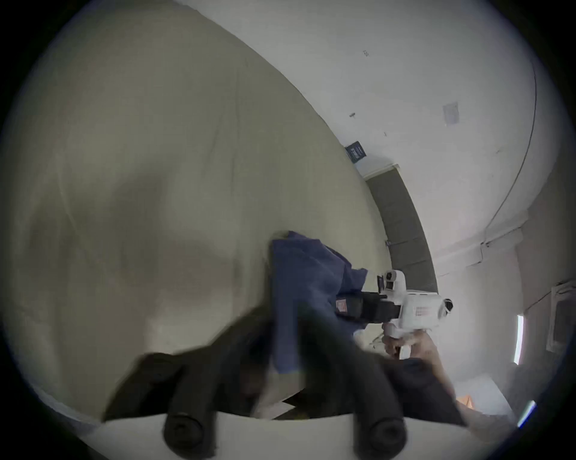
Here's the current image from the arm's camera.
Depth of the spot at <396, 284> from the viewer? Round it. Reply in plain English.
The spot at <396, 284> has a depth from the camera of 25 cm.
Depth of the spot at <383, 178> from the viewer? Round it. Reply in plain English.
The spot at <383, 178> has a depth from the camera of 121 cm.
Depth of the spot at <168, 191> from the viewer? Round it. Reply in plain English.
The spot at <168, 191> has a depth from the camera of 12 cm.
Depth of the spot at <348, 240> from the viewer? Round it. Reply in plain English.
The spot at <348, 240> has a depth from the camera of 48 cm.
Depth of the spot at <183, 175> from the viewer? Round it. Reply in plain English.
The spot at <183, 175> has a depth from the camera of 14 cm.
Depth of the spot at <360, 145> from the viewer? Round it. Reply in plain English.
The spot at <360, 145> has a depth from the camera of 111 cm.
